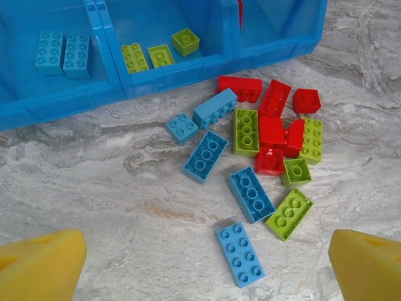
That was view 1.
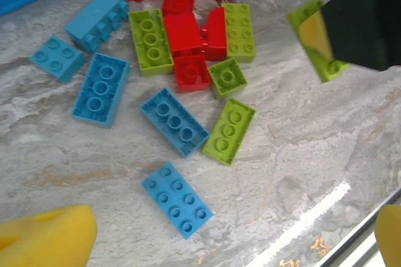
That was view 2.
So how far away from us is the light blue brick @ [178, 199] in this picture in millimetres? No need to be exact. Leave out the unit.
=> 248
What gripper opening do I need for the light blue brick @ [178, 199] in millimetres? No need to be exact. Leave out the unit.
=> 31
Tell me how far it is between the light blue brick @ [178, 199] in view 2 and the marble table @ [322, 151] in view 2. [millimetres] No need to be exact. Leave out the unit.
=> 163
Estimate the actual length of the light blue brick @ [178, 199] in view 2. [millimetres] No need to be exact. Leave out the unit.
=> 63
